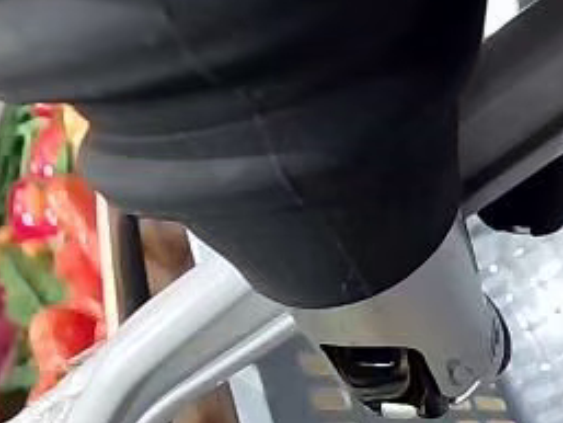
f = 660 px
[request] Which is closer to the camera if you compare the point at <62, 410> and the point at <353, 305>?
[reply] In the comparison between the point at <62, 410> and the point at <353, 305>, the closer to the camera is the point at <353, 305>.
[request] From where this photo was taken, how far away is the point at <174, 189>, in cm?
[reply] The camera is separated from the point at <174, 189> by 6.8 cm.
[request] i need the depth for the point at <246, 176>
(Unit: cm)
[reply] The distance from the camera to the point at <246, 176> comes out to 6.4 cm.
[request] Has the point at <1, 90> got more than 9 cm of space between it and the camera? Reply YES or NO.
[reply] NO
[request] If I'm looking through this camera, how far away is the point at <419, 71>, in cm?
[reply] The distance from the camera to the point at <419, 71> comes out to 5.9 cm.
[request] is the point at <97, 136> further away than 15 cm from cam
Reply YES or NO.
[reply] NO
